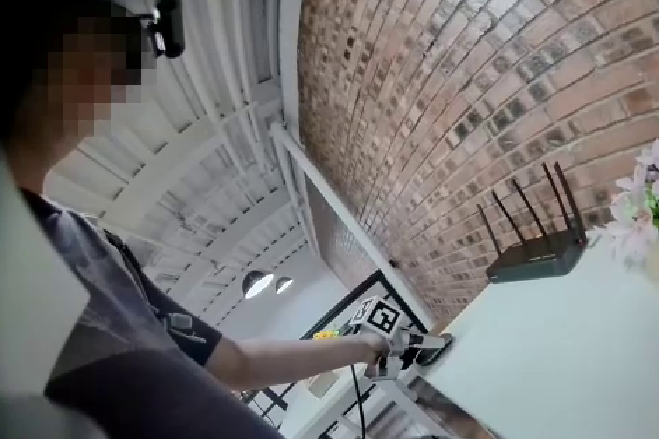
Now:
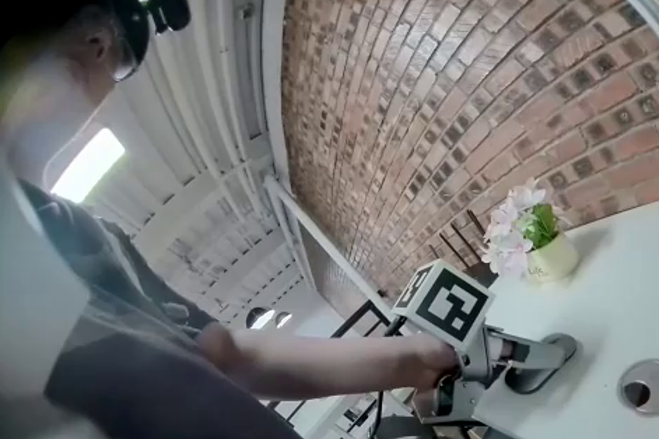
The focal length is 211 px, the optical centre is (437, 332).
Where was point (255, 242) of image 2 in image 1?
[257, 200]
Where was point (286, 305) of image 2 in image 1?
[287, 270]
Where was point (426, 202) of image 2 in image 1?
[475, 149]
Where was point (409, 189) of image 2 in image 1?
[454, 132]
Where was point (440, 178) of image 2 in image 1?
[504, 119]
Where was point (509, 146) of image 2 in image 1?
[617, 93]
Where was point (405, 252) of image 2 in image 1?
[431, 215]
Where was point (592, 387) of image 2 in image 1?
out of view
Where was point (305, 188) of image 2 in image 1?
[316, 136]
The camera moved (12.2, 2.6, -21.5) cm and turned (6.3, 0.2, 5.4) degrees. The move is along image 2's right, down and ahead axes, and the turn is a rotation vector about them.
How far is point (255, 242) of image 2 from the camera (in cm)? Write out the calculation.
Same point in image 1: (257, 200)
Lens distortion: too large to triangulate
Depth by eye ≈ 269.1 cm
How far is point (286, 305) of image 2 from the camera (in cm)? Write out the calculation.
Same point in image 1: (287, 270)
Lens distortion: too large to triangulate
Depth by eye ≈ 379.2 cm
